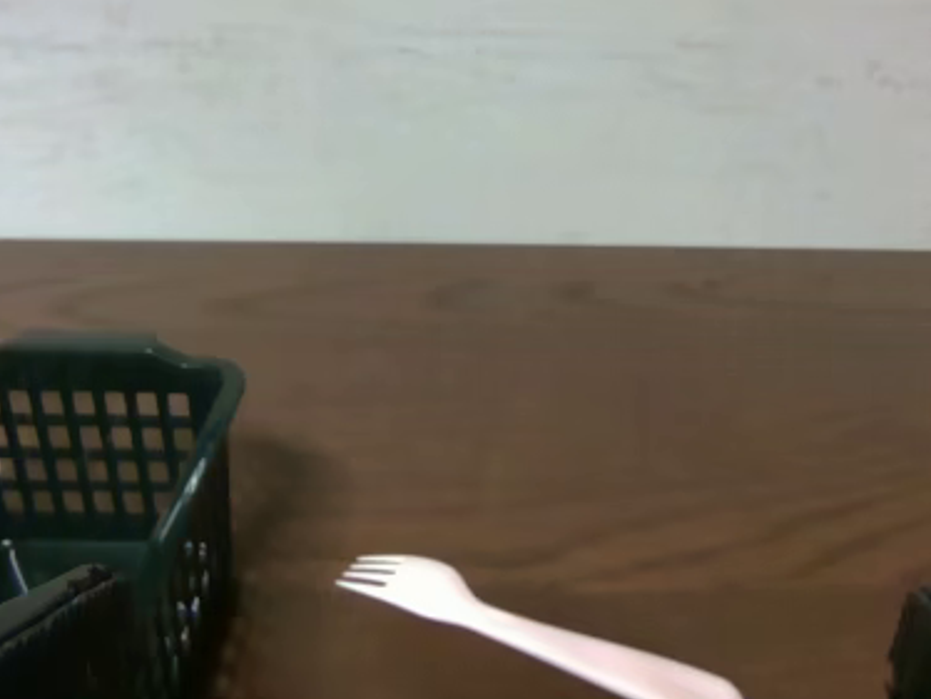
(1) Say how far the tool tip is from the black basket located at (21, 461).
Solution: 292 millimeters.
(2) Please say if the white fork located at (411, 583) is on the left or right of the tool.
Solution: Left.
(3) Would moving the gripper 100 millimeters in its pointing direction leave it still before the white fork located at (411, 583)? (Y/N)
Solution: Y.
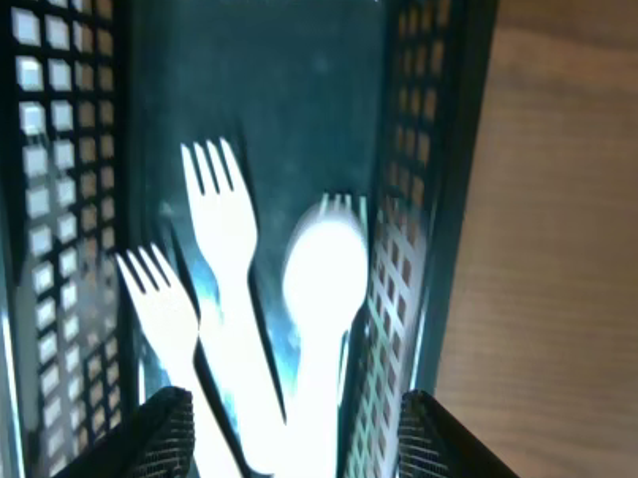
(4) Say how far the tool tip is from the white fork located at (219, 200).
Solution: 135 millimeters.
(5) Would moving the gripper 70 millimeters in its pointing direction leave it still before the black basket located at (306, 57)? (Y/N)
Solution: Y.
